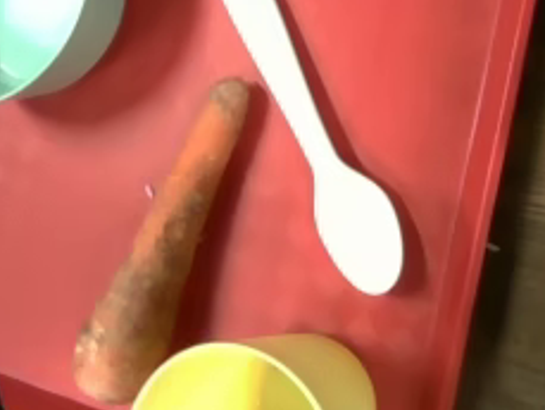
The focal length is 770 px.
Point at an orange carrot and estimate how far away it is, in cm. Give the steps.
Position in the image: (127, 334)
Endpoints: (95, 397), (244, 120)
Size in the image = √((244 − 95)² + (397 − 120)²) = 315 px
True size ≈ 12.8 cm
Distance from the camera = focal length × true size / size in the image = 770 × 12.8 / 315 = 31.3 cm
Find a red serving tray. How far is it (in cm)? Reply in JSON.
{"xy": [15, 203], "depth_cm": 38.0}
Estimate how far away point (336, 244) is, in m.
0.319
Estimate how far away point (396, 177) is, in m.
0.324
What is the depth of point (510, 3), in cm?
31.5
